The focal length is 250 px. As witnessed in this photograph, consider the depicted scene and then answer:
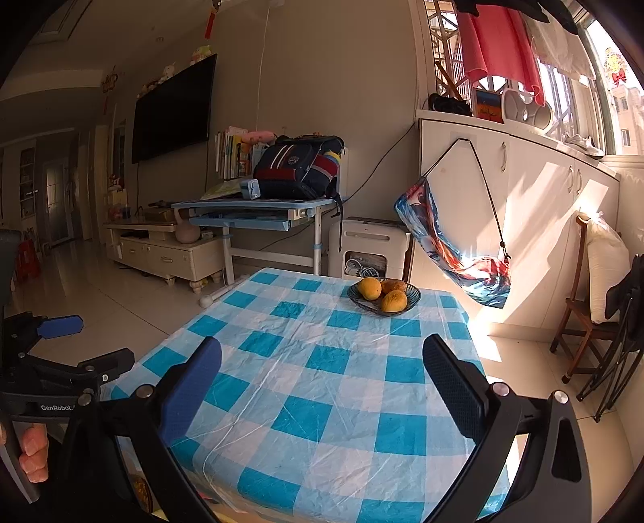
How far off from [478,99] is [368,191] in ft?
3.00

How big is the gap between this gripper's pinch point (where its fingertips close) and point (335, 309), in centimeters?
34.8

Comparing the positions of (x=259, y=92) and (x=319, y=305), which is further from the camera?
(x=259, y=92)

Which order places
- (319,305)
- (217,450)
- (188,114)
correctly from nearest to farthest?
1. (217,450)
2. (319,305)
3. (188,114)

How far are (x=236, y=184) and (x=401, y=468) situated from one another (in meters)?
1.26

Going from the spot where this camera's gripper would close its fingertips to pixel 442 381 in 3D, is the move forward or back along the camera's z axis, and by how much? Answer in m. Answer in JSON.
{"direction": "back", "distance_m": 0.041}

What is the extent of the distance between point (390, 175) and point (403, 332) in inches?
38.64

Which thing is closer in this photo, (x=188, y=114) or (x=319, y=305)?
(x=319, y=305)

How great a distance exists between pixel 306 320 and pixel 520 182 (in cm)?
101.7

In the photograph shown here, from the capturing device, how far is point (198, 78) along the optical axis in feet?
4.07

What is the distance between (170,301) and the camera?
51.12 inches

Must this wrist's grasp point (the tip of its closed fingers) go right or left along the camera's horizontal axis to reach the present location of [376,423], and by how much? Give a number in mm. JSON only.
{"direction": "right", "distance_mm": 57}

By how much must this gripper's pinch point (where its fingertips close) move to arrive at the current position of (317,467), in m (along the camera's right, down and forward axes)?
(-0.005, 0.147, 0.047)

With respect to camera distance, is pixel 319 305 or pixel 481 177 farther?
pixel 481 177

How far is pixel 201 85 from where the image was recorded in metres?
1.25

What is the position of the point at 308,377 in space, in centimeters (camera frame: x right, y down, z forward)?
(-1.8, 14.0, 30.3)

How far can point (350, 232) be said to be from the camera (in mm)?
1077

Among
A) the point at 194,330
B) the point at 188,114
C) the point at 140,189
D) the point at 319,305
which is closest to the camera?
the point at 194,330

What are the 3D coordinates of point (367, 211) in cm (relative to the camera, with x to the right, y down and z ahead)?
(23.6, -30.7, 126.4)

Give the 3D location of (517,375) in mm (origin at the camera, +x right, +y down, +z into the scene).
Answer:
(840, 454, 743)

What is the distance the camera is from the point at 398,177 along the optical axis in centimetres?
114.7

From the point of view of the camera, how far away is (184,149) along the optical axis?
155.8 cm

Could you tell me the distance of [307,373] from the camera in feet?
1.01

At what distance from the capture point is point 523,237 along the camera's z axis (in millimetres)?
808

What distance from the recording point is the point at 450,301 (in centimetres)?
49.3

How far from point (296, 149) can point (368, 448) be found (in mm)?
974

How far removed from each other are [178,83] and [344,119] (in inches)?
57.53
